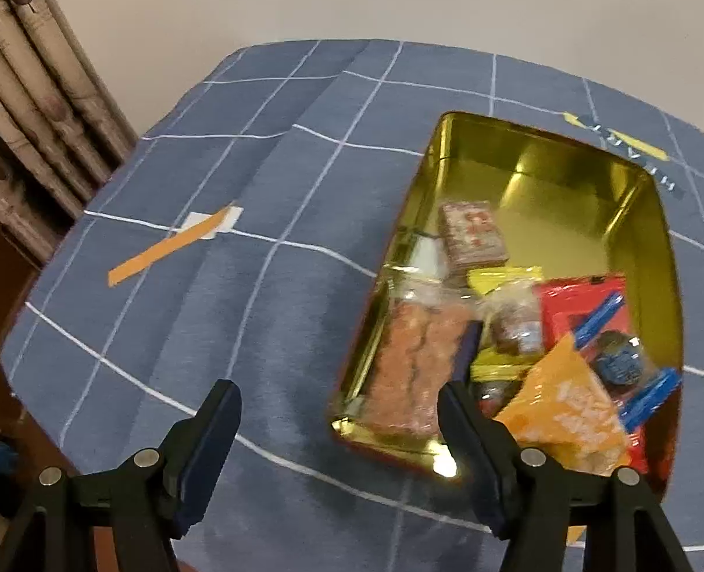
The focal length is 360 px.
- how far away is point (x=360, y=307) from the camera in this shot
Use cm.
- Roughly 21.6 centimeters.
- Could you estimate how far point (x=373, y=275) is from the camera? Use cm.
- Roughly 22.9 centimeters.
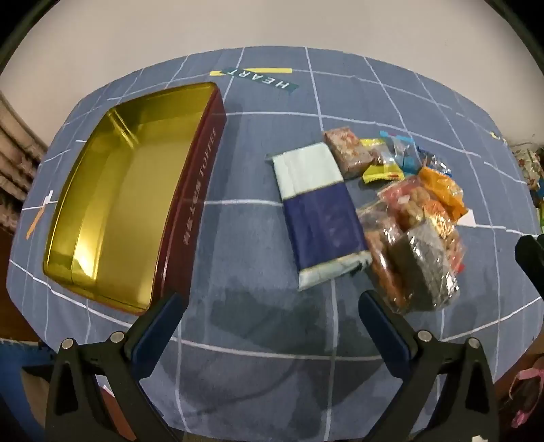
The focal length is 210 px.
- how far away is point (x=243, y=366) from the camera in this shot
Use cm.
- Roughly 13.7 centimeters.
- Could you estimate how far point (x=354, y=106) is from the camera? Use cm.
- Roughly 22.9 centimeters.
